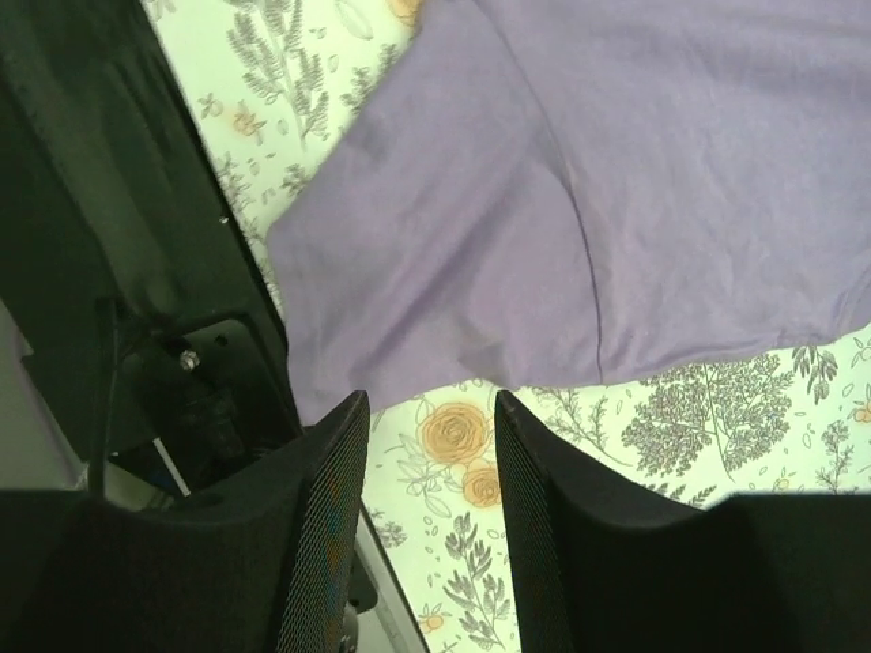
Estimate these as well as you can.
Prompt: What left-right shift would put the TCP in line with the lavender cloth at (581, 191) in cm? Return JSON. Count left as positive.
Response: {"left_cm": -7.4}

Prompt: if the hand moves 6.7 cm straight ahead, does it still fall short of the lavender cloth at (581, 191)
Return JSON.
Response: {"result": true}

